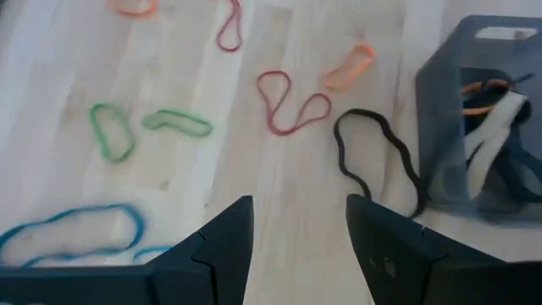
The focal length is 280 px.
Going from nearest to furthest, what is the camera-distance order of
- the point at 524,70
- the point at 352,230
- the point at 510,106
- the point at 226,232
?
the point at 226,232, the point at 352,230, the point at 510,106, the point at 524,70

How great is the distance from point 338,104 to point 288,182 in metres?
0.109

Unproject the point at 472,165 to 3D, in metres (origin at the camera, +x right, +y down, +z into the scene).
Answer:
(0.210, 0.011, 0.286)

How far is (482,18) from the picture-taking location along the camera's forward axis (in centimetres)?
26.4

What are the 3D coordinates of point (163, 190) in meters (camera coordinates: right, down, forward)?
(-0.120, 0.038, 0.299)

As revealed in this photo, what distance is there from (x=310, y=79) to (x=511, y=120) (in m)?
0.225

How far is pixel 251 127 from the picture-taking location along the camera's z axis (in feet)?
1.030

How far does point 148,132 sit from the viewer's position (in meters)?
0.309

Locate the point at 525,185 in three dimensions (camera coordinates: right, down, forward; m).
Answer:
(0.276, 0.032, 0.297)

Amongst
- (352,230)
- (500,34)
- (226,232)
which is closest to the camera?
(226,232)

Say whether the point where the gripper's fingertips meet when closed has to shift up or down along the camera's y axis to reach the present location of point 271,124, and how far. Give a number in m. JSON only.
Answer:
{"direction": "up", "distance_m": 0.054}

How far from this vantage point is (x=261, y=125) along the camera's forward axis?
12.39 inches

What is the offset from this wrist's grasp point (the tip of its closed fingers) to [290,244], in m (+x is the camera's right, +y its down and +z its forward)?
(0.008, 0.076, 0.184)

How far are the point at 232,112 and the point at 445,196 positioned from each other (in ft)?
0.801

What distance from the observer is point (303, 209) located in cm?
30.1

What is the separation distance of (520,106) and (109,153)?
1.489 ft

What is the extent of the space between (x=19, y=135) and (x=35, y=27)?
0.133 meters

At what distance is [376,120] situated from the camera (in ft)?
1.048

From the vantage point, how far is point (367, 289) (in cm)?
28.9

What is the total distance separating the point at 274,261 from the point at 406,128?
21.4cm

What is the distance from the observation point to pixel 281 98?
1.053 feet

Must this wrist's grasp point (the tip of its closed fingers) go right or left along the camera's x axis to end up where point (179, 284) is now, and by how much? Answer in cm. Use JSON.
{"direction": "left", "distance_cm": 2.5}

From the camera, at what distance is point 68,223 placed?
0.289m

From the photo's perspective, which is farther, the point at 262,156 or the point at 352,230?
the point at 262,156

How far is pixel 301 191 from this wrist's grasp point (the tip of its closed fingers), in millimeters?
196

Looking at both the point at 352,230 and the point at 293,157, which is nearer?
the point at 352,230

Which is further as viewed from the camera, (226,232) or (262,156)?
(262,156)
